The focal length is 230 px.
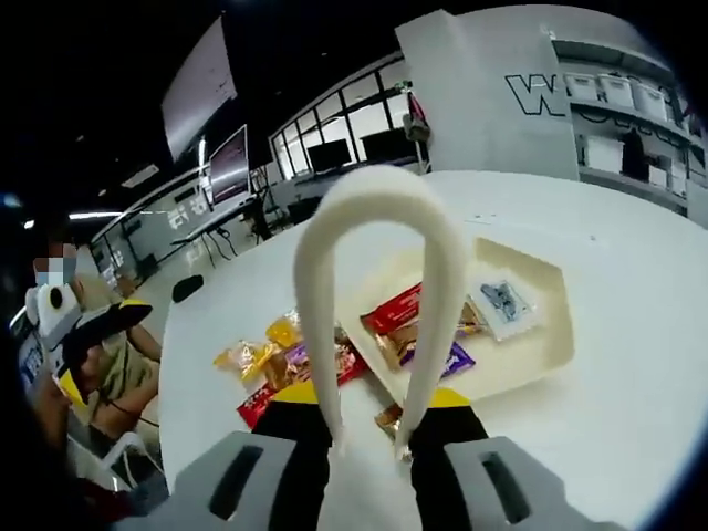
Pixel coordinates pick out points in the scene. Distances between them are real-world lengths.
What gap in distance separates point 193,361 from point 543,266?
43.5cm

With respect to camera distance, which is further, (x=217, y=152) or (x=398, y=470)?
(x=217, y=152)

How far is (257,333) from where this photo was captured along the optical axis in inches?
10.33

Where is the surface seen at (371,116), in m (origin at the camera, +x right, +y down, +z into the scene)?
(0.060, -2.795, 3.368)

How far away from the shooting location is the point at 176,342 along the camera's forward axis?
0.280 meters

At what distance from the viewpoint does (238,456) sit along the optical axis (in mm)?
44

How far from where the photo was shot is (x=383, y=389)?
0.165 m

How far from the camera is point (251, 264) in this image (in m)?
0.483

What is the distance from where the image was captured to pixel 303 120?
4.283m

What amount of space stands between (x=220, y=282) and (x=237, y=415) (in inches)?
14.58

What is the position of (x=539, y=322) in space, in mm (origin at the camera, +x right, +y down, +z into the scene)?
(151, 40, 163)

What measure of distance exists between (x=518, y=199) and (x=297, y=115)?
5.533m

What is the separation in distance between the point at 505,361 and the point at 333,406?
151mm

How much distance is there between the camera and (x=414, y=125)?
83.94 inches

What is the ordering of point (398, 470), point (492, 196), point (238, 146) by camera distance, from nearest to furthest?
point (398, 470)
point (492, 196)
point (238, 146)

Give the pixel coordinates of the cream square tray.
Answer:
(548, 322)

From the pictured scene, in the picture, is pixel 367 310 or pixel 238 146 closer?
pixel 367 310

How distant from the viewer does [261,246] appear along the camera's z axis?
0.602 metres
